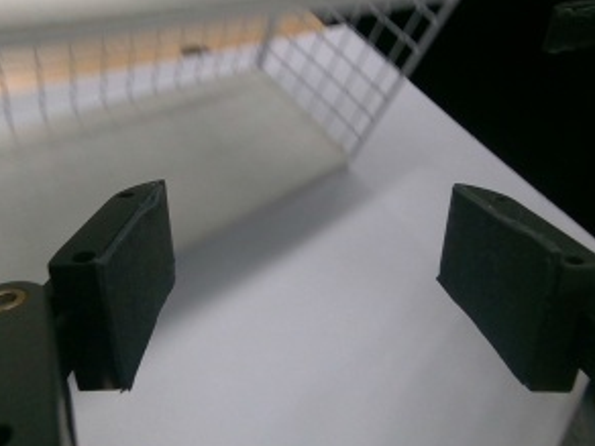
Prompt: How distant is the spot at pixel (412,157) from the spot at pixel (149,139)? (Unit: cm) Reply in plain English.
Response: The actual distance between the spot at pixel (149,139) and the spot at pixel (412,157) is close to 30.3 centimetres.

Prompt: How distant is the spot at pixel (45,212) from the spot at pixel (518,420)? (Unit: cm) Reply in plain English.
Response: The actual distance between the spot at pixel (518,420) and the spot at pixel (45,212) is close to 39.0 centimetres.

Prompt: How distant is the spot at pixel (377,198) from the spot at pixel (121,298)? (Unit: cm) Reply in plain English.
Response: The actual distance between the spot at pixel (121,298) and the spot at pixel (377,198) is close to 39.7 centimetres.

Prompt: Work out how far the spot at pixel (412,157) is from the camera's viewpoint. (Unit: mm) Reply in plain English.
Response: The camera sees the spot at pixel (412,157) at a depth of 525 millimetres.

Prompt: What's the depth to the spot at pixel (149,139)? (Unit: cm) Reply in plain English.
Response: The distance between the lens and the spot at pixel (149,139) is 36.9 centimetres.

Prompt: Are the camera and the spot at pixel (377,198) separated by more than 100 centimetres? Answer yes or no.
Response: No.

